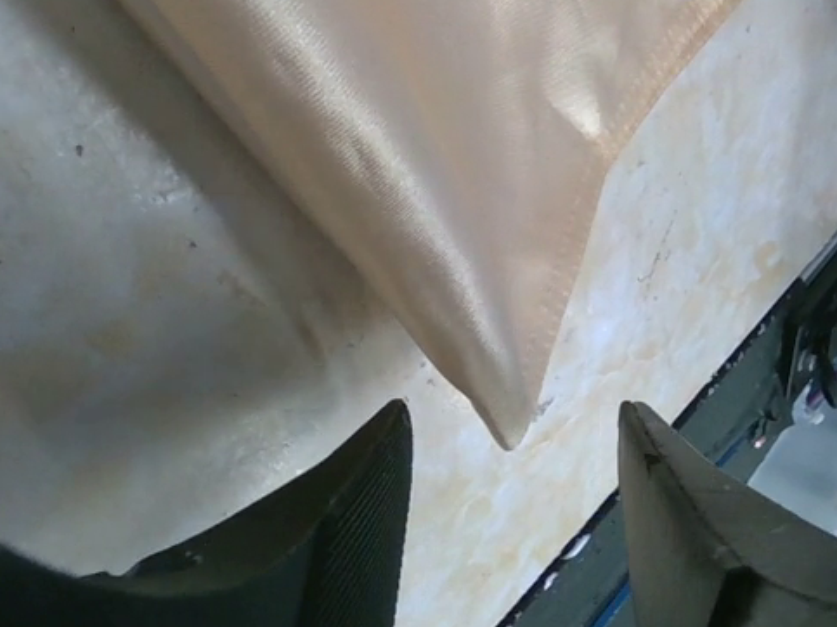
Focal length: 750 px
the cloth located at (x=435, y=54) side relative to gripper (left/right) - left
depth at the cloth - 13.9 centimeters
